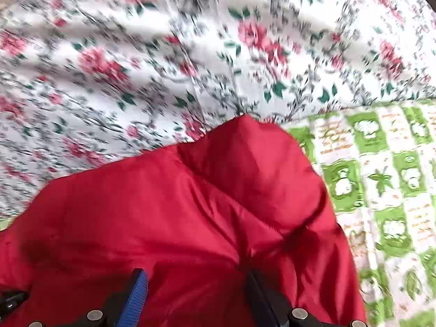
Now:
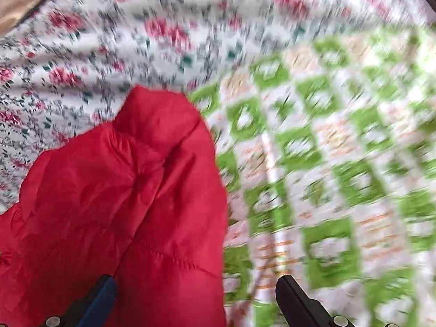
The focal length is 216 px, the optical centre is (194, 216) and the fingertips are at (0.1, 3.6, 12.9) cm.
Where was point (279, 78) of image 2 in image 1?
[378, 142]
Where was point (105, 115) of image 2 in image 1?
[146, 132]
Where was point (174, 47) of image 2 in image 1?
[268, 67]
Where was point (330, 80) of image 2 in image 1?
[419, 156]
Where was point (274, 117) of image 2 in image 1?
[373, 189]
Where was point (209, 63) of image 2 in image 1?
[300, 99]
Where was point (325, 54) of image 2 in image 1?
[414, 125]
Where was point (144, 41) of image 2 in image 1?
[234, 46]
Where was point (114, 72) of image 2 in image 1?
[179, 75]
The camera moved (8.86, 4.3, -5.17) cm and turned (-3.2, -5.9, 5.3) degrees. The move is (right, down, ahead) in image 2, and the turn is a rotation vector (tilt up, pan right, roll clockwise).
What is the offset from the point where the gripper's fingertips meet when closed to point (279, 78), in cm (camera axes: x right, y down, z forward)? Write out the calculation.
Match in image 1: (378, 142)
Lens distortion: too large to triangulate
Depth by eye ≈ 16.2 cm
Right of the camera ≈ 8.1 cm
Down from the camera ≈ -13.1 cm
From the fingertips = (right, down, depth) - fingertips = (8.1, -13.1, 16.2) - (0.1, 3.6, 12.9) = (8.0, -16.7, 3.3) cm
Between the fingers? no
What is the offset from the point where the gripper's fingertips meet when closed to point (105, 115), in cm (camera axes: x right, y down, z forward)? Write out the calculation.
Match in image 1: (146, 132)
Lens distortion: too large to triangulate
Depth by eye ≈ 25.9 cm
Right of the camera ≈ -12.3 cm
Down from the camera ≈ -14.0 cm
From the fingertips = (right, down, depth) - fingertips = (-12.3, -14.0, 25.9) - (0.1, 3.6, 12.9) = (-12.4, -17.6, 13.0) cm
Between the fingers? no
